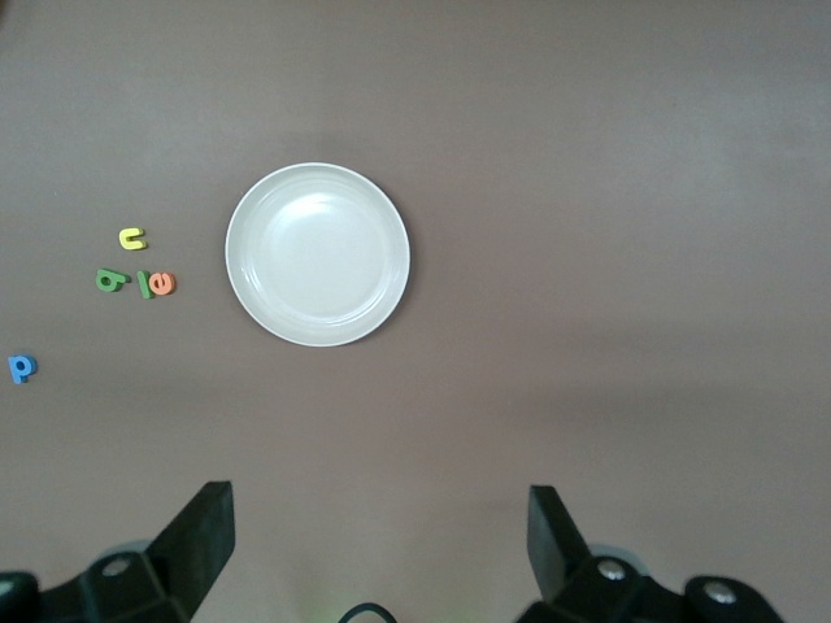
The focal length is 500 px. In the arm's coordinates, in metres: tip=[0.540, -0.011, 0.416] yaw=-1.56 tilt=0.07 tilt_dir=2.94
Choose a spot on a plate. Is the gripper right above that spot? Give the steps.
Plate: pixel (316, 243)
Going straight down, the gripper lands at: (410, 300)
Error right in the image ≈ -0.103 m
Error up in the image ≈ 0.066 m
Image right, in the arm's axes = (cos(yaw), sin(yaw)) = (cos(-1.56), sin(-1.56)) = (0.011, -1.000)
Image up, in the arm's axes = (-sin(yaw), cos(yaw)) = (1.000, 0.011)
Move = error right × image right + error up × image up = -0.103 × (0.011, -1.000) + 0.066 × (1.000, 0.011) = (0.065, 0.104) m
Target = tip + move = (0.540, -0.011) + (0.065, 0.104) = (0.605, 0.093) m
Distance to move = √(0.065² + 0.104²) = 0.123 m
Lined up (within 0.02 m)? 0.123 ≥ 0.02, so no
